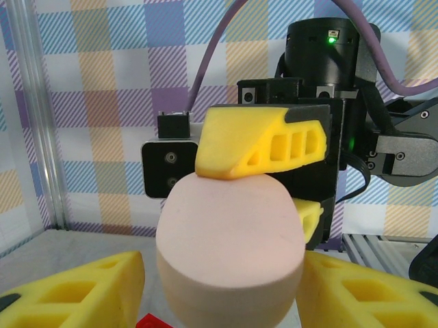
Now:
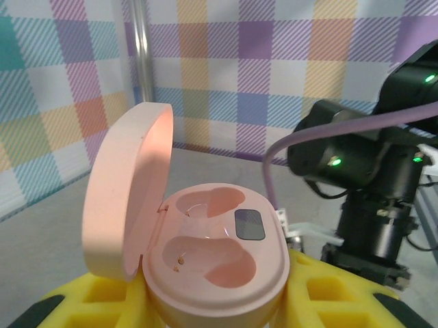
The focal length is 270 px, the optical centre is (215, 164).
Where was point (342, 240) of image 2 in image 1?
out of view
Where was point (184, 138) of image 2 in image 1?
[100, 217]
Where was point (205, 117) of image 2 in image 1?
[123, 192]
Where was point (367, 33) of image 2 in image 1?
hidden
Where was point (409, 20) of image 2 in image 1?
hidden
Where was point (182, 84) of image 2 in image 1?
[93, 156]
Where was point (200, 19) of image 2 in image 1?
[108, 86]
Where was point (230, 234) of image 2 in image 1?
moved
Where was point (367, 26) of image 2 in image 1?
hidden
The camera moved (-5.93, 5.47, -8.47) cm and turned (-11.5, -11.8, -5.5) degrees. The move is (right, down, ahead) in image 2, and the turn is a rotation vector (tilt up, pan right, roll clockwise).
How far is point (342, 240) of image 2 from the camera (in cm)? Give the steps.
In image 1: out of view, so can't triangulate
Depth ~ 25.5 cm
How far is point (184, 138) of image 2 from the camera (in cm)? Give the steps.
In image 1: (100, 217)
Lens distortion: small
Without the rotation = (100, 217) rotated by (11.5, 11.8, 5.5) degrees = (161, 153)
Disparity in x = 161 - 184 = -23 px
Pixels from centre = 161 - 215 = -54 px
Depth = (focal length * move right - pixels from centre * move ahead) / disparity = (270 * (-5.93) - (-54) * (-8.47)) / (-23) = (-1601.1 - 457.38) / (-23) = -2058.48 / (-23) = 89.5 cm
